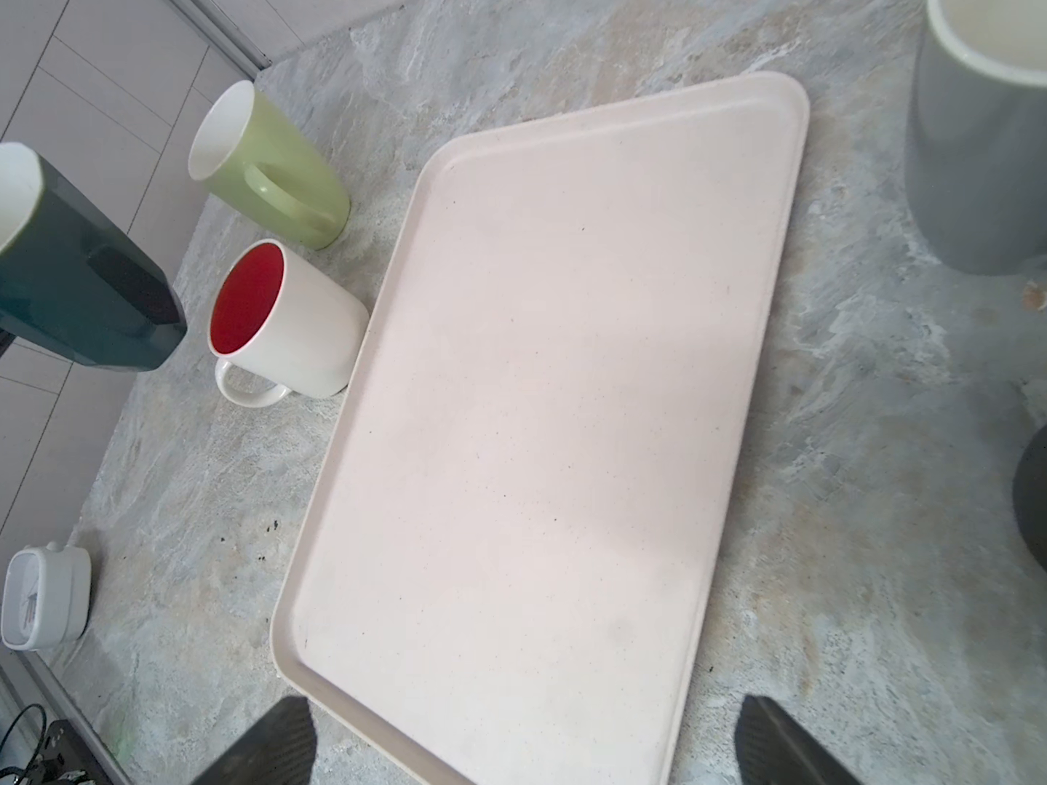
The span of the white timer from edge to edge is 9.1 centimeters.
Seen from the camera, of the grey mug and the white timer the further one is the white timer.
